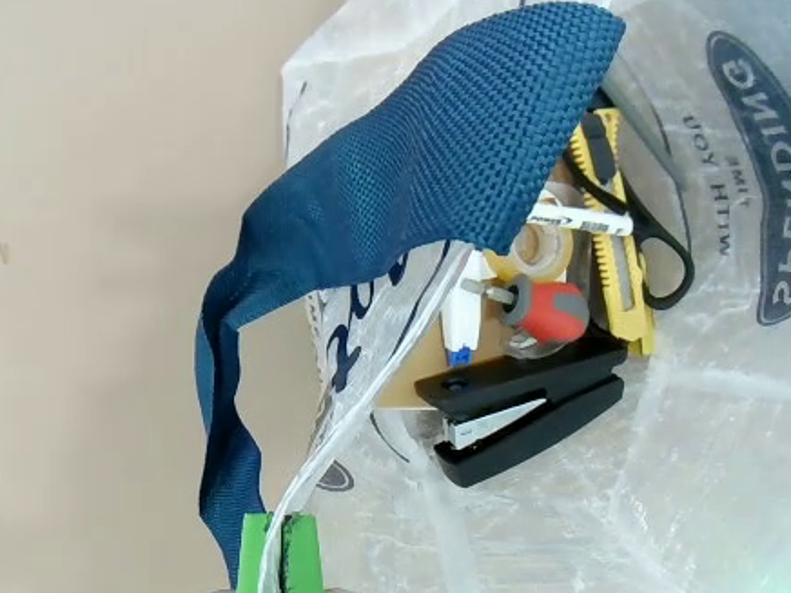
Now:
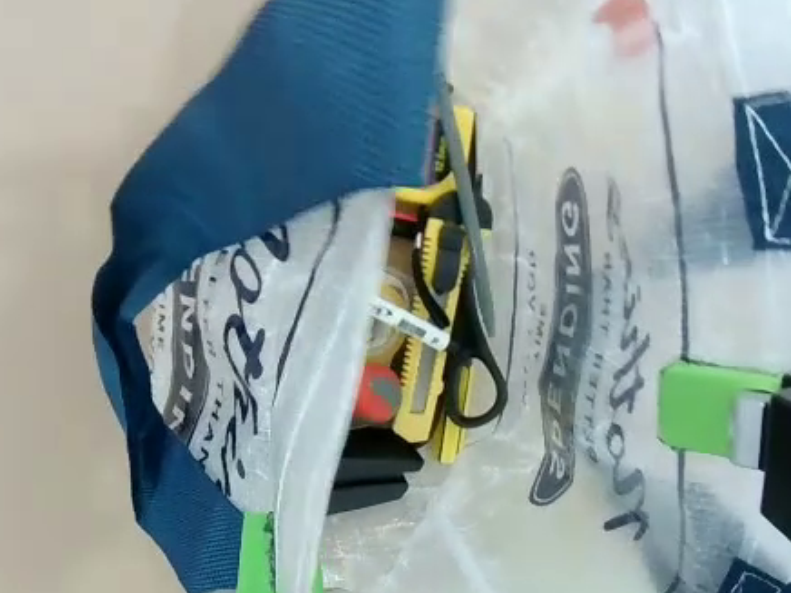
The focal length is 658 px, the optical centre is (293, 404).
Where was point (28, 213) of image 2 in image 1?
[201, 188]
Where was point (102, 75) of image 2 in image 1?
[246, 42]
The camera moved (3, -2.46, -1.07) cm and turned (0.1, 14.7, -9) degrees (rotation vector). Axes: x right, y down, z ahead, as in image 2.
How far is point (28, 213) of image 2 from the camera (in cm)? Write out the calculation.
In image 1: (201, 188)
Lens distortion: too large to triangulate
Estimated depth ~ 33.6 cm
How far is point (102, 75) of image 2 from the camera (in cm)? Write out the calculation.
In image 1: (246, 42)
Lens distortion: too large to triangulate
Estimated depth ~ 32.5 cm
